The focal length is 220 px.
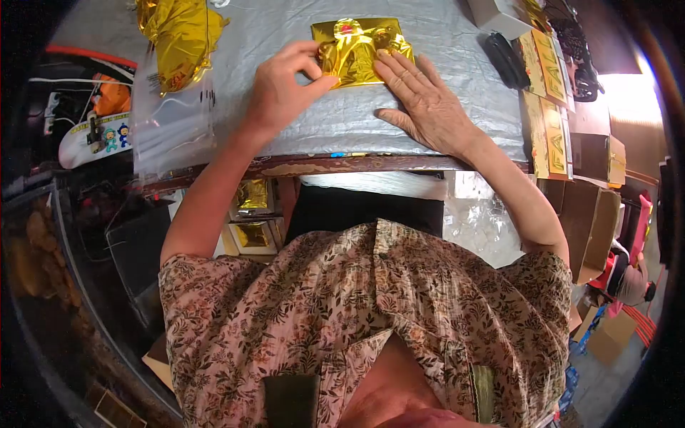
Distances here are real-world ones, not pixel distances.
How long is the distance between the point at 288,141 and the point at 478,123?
29.5cm

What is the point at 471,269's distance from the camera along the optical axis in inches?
10.91

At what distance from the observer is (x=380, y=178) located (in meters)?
0.473

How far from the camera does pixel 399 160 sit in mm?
286

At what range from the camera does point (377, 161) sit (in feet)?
0.947

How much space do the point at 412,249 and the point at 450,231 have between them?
3.048 ft

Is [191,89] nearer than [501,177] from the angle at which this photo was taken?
No

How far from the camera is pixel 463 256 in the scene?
0.310 metres

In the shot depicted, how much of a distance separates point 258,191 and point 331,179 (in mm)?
461

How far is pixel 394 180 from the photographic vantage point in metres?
0.471

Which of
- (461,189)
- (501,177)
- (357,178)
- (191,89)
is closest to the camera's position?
(501,177)

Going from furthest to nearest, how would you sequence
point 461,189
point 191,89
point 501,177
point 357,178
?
point 461,189 > point 357,178 > point 191,89 > point 501,177

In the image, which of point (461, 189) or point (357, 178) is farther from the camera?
point (461, 189)

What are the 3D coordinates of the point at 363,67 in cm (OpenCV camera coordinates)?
(3.8, -21.3, 27.0)

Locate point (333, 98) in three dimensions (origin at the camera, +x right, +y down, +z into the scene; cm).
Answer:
(-0.7, -16.1, 27.9)

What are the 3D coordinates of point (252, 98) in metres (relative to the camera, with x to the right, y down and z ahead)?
(-0.102, -0.138, 0.224)

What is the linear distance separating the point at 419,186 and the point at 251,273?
14.99 inches

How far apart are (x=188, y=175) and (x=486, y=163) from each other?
0.449 metres

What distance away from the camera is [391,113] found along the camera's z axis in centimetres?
26.7

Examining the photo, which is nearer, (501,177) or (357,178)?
(501,177)

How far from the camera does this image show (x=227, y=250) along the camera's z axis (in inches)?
33.73

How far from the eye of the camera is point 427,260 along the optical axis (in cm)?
27.3

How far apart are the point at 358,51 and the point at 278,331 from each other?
0.370 meters
